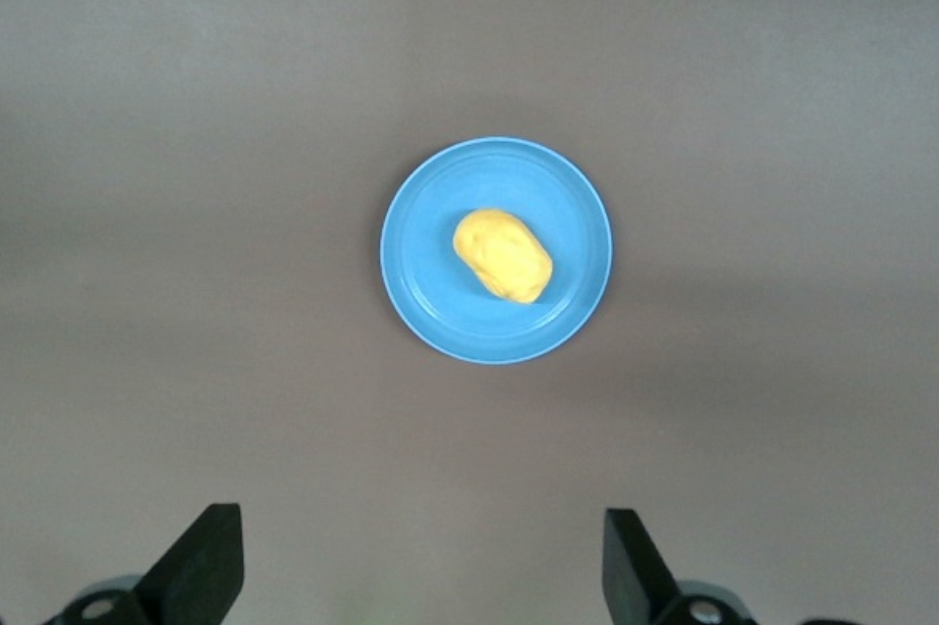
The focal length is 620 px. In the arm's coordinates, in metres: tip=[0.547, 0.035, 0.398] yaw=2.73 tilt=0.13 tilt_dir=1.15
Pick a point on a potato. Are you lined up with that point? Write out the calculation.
Potato: pixel (494, 240)
Where the gripper would land: (451, 255)
Offset right in the image ≈ 0.035 m
Offset up in the image ≈ 0.020 m
Image right, in the arm's axes = (cos(yaw), sin(yaw)) = (cos(2.73), sin(2.73)) = (-0.916, 0.400)
Image up, in the arm's axes = (-sin(yaw), cos(yaw)) = (-0.400, -0.916)
Move = offset right * image right + offset up * image up = 0.035 * (-0.916, 0.400) + 0.020 * (-0.400, -0.916) = (-0.040, -0.004) m
New position = tip + move = (0.547, 0.035) + (-0.040, -0.004) = (0.507, 0.031) m
Length of the move = sqrt((-0.040)^2 + (-0.004)^2) = 0.040 m
Lined up (within 0.02 m)? 0.040 >= 0.02, so no
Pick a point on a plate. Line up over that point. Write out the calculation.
Plate: pixel (516, 175)
Where the gripper would land: (451, 255)
Offset right in the image ≈ 0.056 m
Offset up in the image ≈ 0.069 m
Image right, in the arm's axes = (cos(yaw), sin(yaw)) = (cos(2.73), sin(2.73)) = (-0.916, 0.400)
Image up, in the arm's axes = (-sin(yaw), cos(yaw)) = (-0.400, -0.916)
Move = offset right * image right + offset up * image up = 0.056 * (-0.916, 0.400) + 0.069 * (-0.400, -0.916) = (-0.079, -0.041) m
New position = tip + move = (0.547, 0.035) + (-0.079, -0.041) = (0.468, -0.006) m
Length of the move = sqrt((-0.079)^2 + (-0.041)^2) = 0.089 m
Already lined up (within 0.02 m)? 0.089 >= 0.02, so no
